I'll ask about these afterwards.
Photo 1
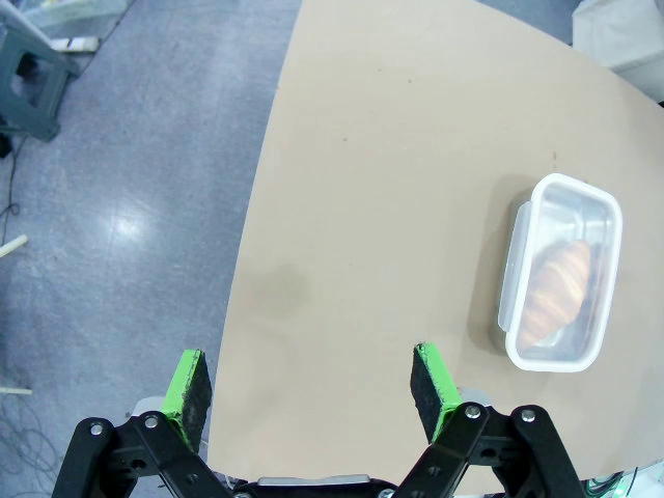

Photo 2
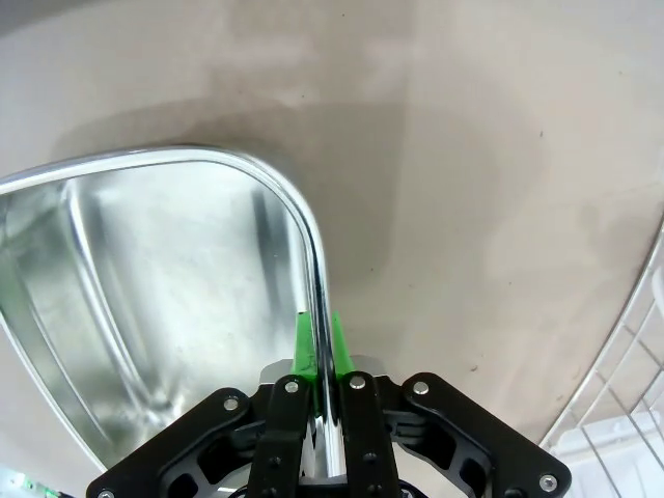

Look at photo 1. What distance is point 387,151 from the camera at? 14.1 in
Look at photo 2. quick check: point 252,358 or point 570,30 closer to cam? point 570,30
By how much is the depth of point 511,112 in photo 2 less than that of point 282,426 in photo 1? 9.2 in
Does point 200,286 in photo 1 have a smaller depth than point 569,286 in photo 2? no
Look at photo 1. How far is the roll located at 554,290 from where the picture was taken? 15.1 in
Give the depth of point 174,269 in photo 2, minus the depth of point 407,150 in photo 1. -8.1 in
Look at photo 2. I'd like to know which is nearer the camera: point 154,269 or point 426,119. point 426,119
